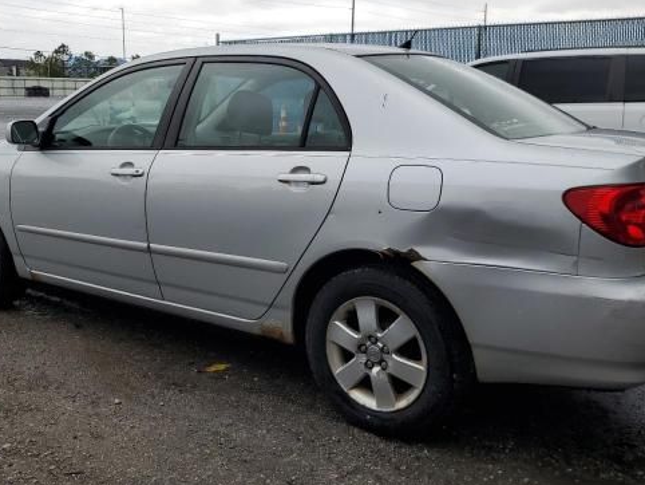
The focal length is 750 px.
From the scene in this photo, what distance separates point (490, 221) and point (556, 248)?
0.24 meters

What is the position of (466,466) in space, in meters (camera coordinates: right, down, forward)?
(0.53, 0.83, 2.81)

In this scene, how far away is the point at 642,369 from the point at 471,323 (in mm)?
582

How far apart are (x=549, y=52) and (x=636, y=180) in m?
5.91

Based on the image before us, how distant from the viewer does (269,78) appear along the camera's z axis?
3.43 metres

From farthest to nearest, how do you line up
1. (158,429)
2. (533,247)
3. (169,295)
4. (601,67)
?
(601,67) > (169,295) > (158,429) > (533,247)

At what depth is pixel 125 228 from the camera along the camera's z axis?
3726 mm

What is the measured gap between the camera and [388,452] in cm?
292

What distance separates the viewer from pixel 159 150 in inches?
144

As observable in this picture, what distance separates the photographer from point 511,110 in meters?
3.35

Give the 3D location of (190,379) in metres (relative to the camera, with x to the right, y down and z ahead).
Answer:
(-0.63, 0.66, 3.63)

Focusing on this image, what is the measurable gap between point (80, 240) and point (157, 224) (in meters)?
0.63

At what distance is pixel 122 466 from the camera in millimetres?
2813

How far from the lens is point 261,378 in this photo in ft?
12.0

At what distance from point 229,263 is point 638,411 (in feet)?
6.25

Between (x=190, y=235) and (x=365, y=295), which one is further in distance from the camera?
(x=190, y=235)

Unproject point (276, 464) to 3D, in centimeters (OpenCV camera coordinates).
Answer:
(-17, 83, 284)

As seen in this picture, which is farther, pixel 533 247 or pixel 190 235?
pixel 190 235

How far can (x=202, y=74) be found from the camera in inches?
145

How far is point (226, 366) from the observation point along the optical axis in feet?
12.5

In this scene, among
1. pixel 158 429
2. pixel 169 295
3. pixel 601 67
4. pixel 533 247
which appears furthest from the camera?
pixel 601 67

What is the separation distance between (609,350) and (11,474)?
2153mm

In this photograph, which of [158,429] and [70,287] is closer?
[158,429]
